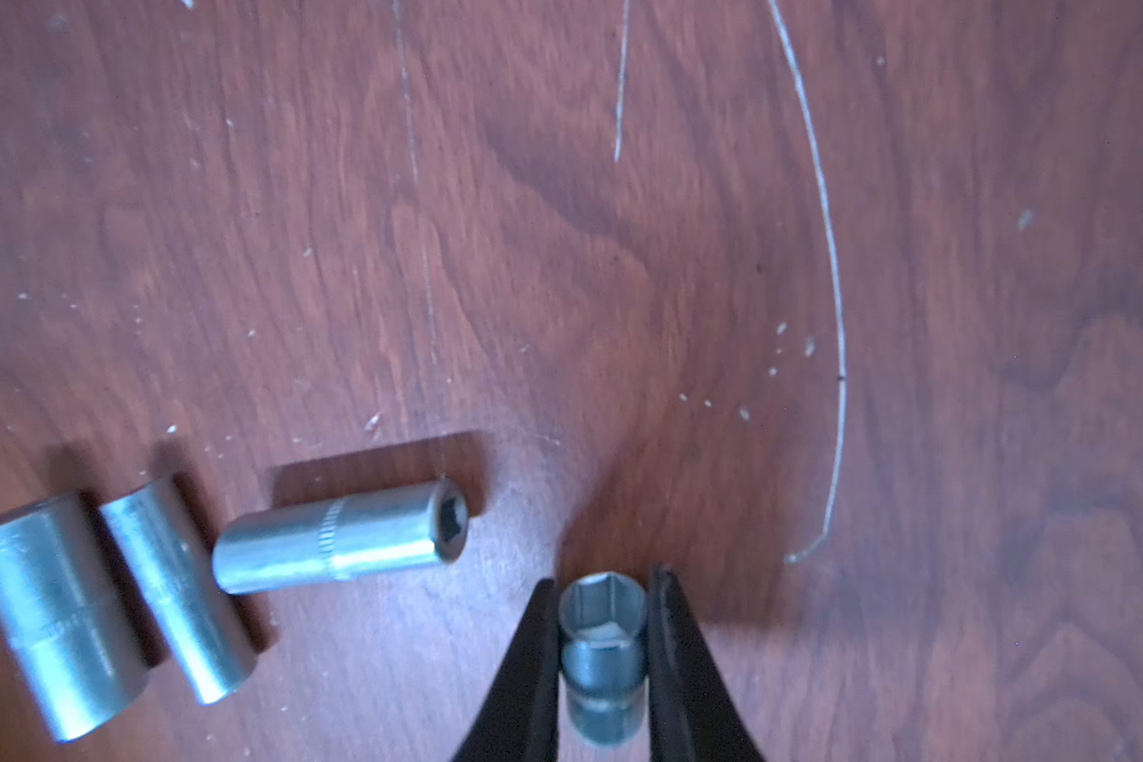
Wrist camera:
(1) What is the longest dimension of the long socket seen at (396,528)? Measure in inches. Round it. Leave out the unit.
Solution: 2
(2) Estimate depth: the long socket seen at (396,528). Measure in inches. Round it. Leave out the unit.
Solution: 3
